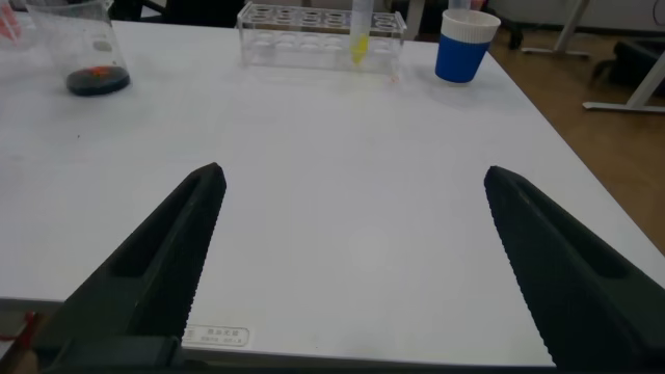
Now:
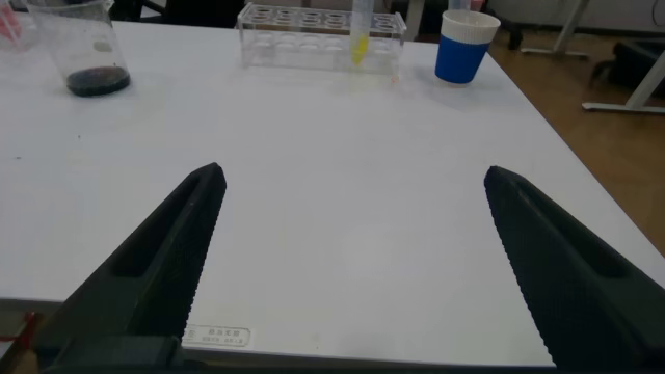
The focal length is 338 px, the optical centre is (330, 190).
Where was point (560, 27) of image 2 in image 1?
[561, 26]
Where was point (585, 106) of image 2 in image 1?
[586, 105]
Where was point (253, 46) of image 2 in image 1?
[252, 45]
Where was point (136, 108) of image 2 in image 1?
[136, 108]
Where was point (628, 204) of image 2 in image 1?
[628, 203]
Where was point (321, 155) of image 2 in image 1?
[321, 154]
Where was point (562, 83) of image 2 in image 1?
[563, 83]
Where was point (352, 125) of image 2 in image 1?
[352, 124]
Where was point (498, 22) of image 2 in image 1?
[498, 21]
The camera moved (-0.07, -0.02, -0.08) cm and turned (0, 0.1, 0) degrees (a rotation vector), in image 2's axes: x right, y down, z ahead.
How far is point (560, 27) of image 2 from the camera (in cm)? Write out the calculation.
Same point in image 1: (561, 26)
Lens distortion: small
Corrected for the turn = (561, 26) rotated by (0, -0.1, 0) degrees = (560, 26)
Disparity in y = 26 - 27 = -1 px, too small to triangulate
Depth by eye: about 319.9 cm
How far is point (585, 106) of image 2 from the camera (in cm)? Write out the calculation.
Same point in image 1: (586, 105)
Lens distortion: small
Corrected for the turn = (586, 105) rotated by (0, -0.1, 0) degrees = (585, 105)
Disparity in y = 105 - 106 = -1 px, too small to triangulate
Depth by eye: about 202.3 cm
